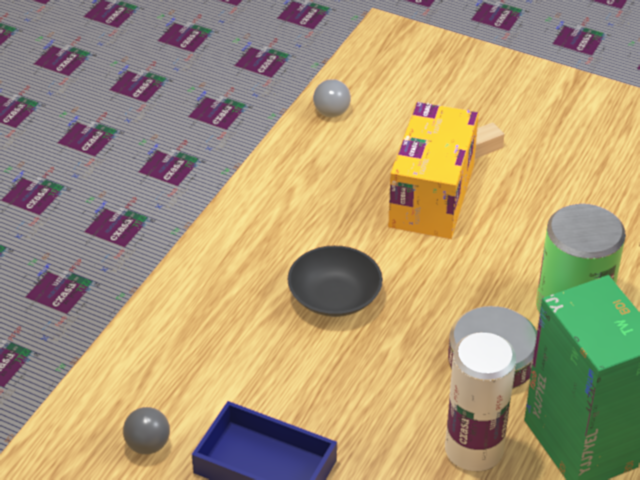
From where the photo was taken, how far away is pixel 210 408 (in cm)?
142.1

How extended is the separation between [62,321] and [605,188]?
993mm

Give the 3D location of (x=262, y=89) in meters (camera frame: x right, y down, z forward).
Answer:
(-0.103, -0.269, 2.729)

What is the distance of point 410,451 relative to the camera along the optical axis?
54.56 inches

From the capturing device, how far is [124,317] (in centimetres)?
150.4

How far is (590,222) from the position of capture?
1.443 meters

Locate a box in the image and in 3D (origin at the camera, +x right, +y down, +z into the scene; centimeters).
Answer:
[587, 381], at (22.1, 11.7, 126.3)

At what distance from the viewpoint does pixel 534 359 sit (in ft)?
4.423

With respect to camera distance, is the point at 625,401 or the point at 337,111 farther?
the point at 337,111

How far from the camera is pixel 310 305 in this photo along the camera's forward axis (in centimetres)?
150.6

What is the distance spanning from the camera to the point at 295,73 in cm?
276.2

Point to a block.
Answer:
[488, 140]

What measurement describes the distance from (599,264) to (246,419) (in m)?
0.357

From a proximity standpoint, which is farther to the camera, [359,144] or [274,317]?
[359,144]

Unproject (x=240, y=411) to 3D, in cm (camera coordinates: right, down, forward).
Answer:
(-7.2, 15.6, 138.8)

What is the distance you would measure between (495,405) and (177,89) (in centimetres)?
153.7

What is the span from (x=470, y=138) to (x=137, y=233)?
99.4 cm

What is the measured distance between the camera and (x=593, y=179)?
1651mm

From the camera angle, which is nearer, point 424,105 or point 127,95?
point 424,105
